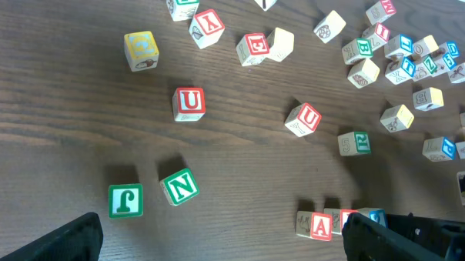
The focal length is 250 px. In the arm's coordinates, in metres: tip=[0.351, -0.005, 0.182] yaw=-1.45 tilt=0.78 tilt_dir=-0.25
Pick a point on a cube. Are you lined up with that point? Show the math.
Cube: pixel (140, 45)
Spot straight below the gripper: (157, 213)
Gap right in the image ≈ -0.035 m
Gap up in the image ≈ 0.175 m
Image right, in the arm's axes = (cos(yaw), sin(yaw)) = (cos(-1.45), sin(-1.45)) = (0.121, -0.993)
Image up, in the arm's axes = (-sin(yaw), cos(yaw)) = (0.993, 0.121)
Move = gap right × image right + gap up × image up = -0.035 × (0.121, -0.993) + 0.175 × (0.993, 0.121) = (0.170, 0.056) m
Goal = tip + move = (0.351, -0.005) + (0.170, 0.056) = (0.521, 0.051) m
Distance to move = √(0.170² + 0.056²) = 0.179 m
Lined up (within 0.02 m)? 0.179 ≥ 0.02, so no
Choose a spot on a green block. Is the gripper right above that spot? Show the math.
Green block: pixel (180, 185)
Spot straight below the gripper: (157, 213)
Gap right in the image ≈ 0.017 m
Gap up in the image ≈ 0.027 m
Image right, in the arm's axes = (cos(yaw), sin(yaw)) = (cos(-1.45), sin(-1.45)) = (0.121, -0.993)
Image up, in the arm's axes = (-sin(yaw), cos(yaw)) = (0.993, 0.121)
Move = gap right × image right + gap up × image up = 0.017 × (0.121, -0.993) + 0.027 × (0.993, 0.121) = (0.029, -0.014) m
Goal = tip + move = (0.351, -0.005) + (0.029, -0.014) = (0.380, -0.019) m
Distance to move = √(0.029² + (-0.014)²) = 0.032 m
Lined up (within 0.02 m)? 0.032 ≥ 0.02, so no
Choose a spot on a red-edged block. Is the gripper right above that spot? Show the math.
Red-edged block: pixel (322, 219)
Spot straight below the gripper: (157, 213)
Gap right in the image ≈ 0.191 m
Gap up in the image ≈ -0.006 m
Image right, in the arm's axes = (cos(yaw), sin(yaw)) = (cos(-1.45), sin(-1.45)) = (0.121, -0.993)
Image up, in the arm's axes = (-sin(yaw), cos(yaw)) = (0.993, 0.121)
Move = gap right × image right + gap up × image up = 0.191 × (0.121, -0.993) + (-0.006) × (0.993, 0.121) = (0.017, -0.190) m
Goal = tip + move = (0.351, -0.005) + (0.017, -0.190) = (0.368, -0.195) m
Distance to move = √(0.017² + (-0.190)²) = 0.191 m
Lined up (within 0.02 m)? 0.191 ≥ 0.02, so no
